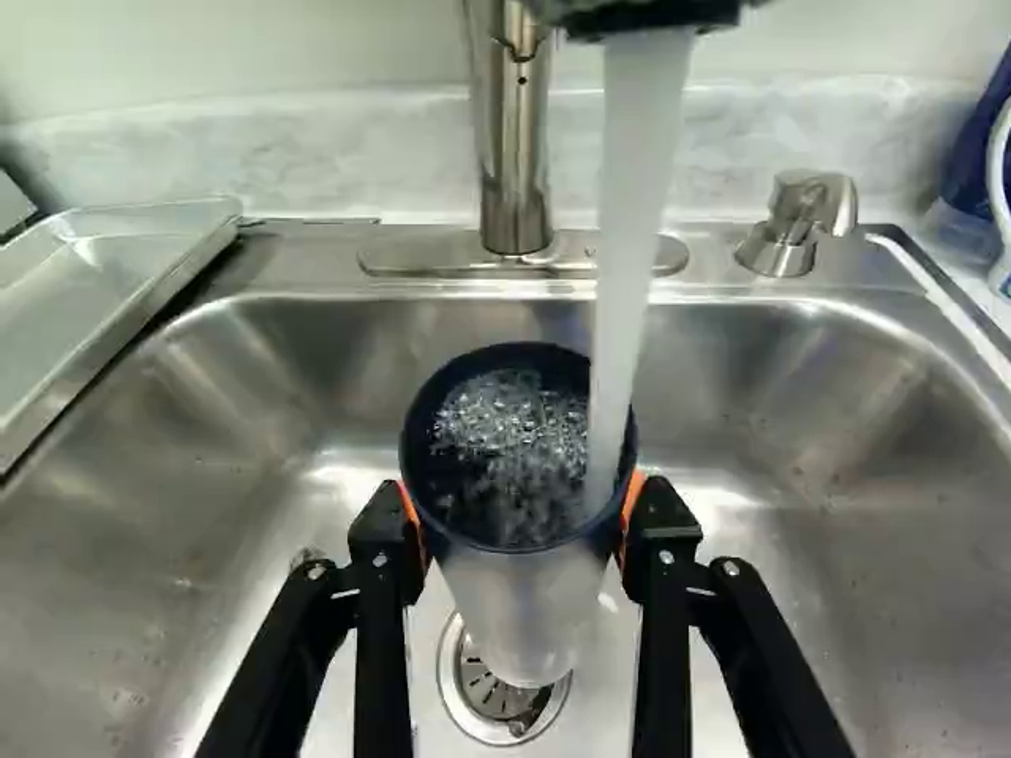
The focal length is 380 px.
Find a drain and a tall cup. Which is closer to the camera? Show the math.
Drain: at (493, 711), depth ≈ 29.8 cm
Tall cup: at (525, 599), depth ≈ 11.2 cm
Depths: 11.2 < 29.8
Closer to the camera: tall cup
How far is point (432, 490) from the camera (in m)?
0.12
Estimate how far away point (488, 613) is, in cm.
12.4
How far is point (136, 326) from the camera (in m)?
0.25
